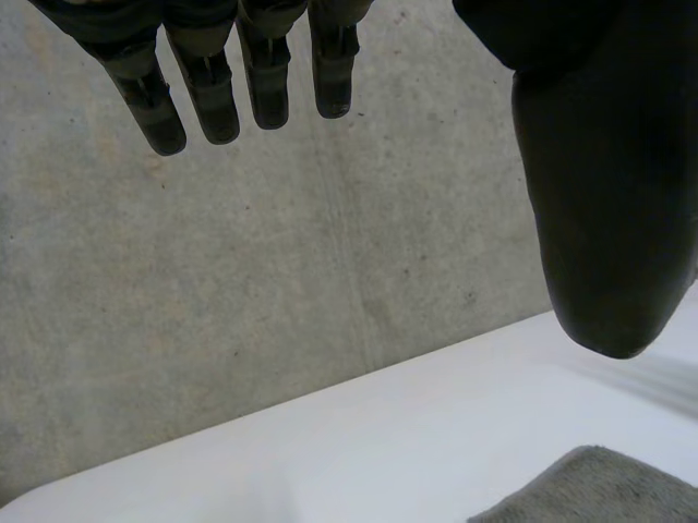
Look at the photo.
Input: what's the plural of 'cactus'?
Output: Cacti or cactuses
Input: Distance, the point located at 594,488 to the surface at 520,432? Answer in meters.
Output: 0.177 m
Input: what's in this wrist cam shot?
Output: Black robot fingers hang into view over a white surface and a mottled grey one, with a piece of fuzzy grey-brown material at the bottom right.
Input: Distance of the surface at 376,20 relative to the surface at 357,102? Answer in meters.
Output: 0.139 m
Input: what depth is the point located at 594,488 at
Answer in meters.
Output: 0.294 m
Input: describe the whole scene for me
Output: The top of the frame has four slim dark fingertips on the left and a much bigger, blunt dark digit on the right. Behind them is a mottled grey surface that looks like concrete, meeting a smooth white surface along a slanted edge. A fuzzy grey-brown piece of material pokes in at the lower right corner.
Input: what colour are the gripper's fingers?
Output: They're black.
